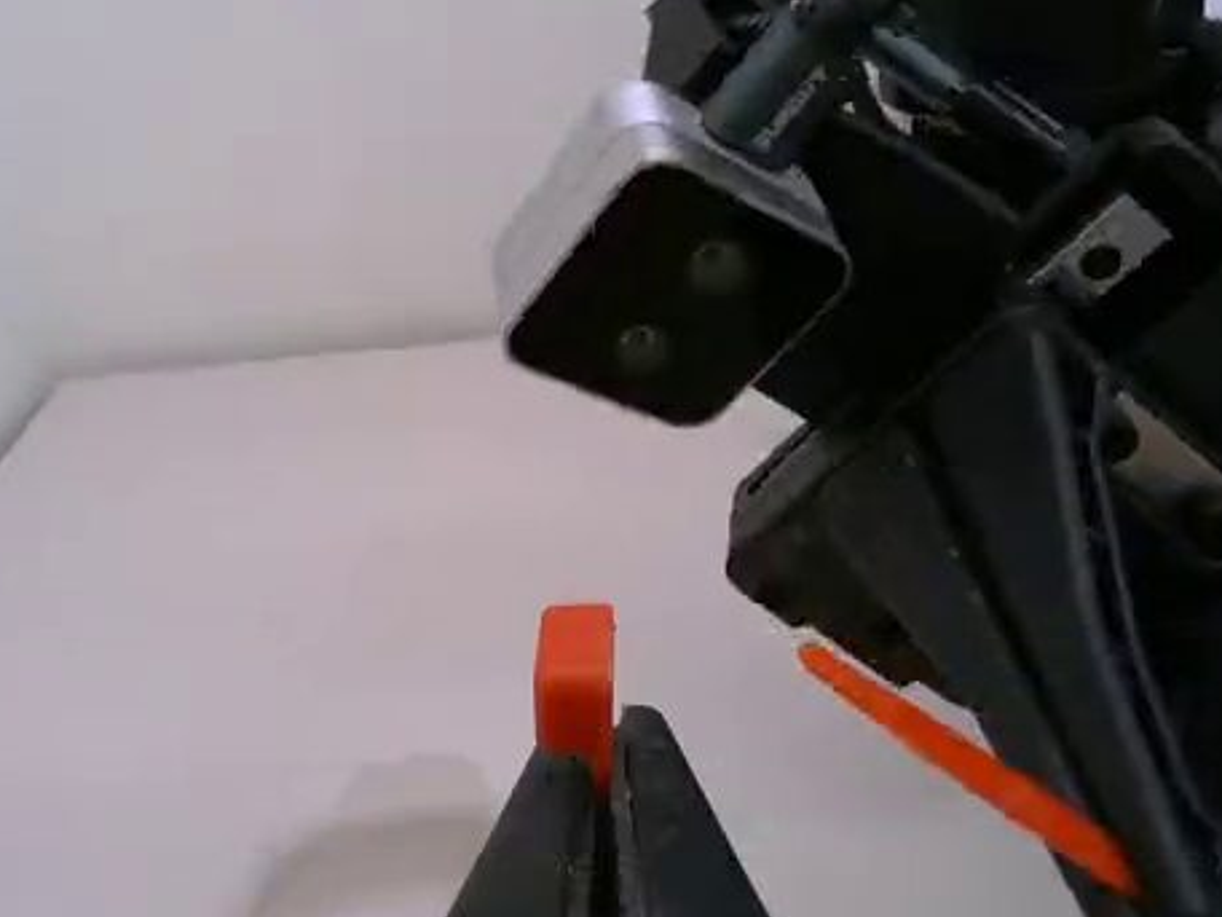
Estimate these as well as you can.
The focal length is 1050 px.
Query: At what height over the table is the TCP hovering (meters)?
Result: The tips are 0.325m up.
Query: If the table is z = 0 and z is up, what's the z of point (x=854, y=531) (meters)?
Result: Its height is 0.304m.
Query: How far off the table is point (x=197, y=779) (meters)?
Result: Its height is 0.000m.
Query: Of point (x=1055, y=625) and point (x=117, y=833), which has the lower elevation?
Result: It's point (x=117, y=833).
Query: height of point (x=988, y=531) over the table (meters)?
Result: Its height is 0.315m.
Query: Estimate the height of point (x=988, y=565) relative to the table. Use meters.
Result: Its height is 0.312m.
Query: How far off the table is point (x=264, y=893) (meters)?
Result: It's 0.034m up.
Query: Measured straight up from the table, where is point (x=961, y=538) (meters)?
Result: It's 0.312m up.
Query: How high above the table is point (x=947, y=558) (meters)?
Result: It's 0.311m up.
